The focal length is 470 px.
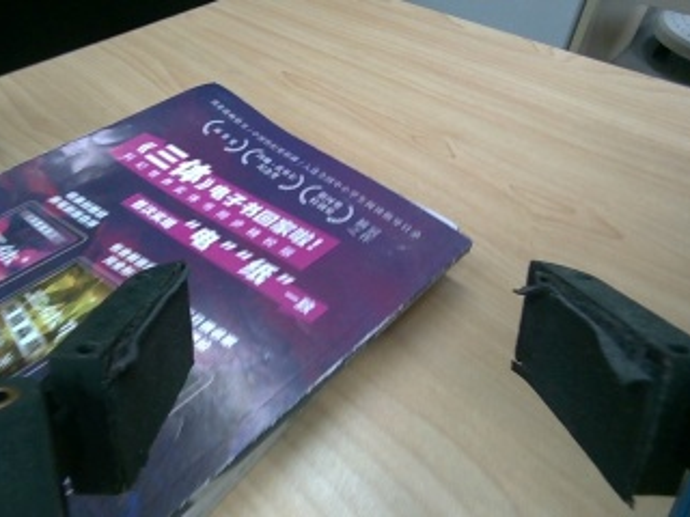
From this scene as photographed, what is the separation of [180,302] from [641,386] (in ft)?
0.25

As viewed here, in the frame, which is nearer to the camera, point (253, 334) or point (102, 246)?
point (253, 334)

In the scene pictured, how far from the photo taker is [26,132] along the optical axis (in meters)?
0.29

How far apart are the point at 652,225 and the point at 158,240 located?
245 mm

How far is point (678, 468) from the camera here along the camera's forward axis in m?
0.07

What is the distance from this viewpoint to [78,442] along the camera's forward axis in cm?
6.5

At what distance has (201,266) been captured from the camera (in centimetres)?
18.8

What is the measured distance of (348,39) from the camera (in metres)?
0.40

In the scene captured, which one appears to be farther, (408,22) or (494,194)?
(408,22)

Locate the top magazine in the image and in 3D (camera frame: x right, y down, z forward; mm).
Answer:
(184, 248), at (-68, -4, 193)

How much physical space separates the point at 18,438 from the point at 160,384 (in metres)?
0.03

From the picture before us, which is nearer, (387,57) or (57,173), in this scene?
(57,173)

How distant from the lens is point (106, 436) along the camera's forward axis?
0.07m

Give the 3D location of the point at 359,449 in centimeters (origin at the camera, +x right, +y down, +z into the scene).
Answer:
(0.5, 6.8, 16.7)

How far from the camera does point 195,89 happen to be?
0.27 m

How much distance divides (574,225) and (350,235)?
12.6 centimetres

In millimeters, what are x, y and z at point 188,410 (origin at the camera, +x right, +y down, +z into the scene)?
(-50, 48, 146)

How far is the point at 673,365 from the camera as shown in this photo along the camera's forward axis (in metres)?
0.07
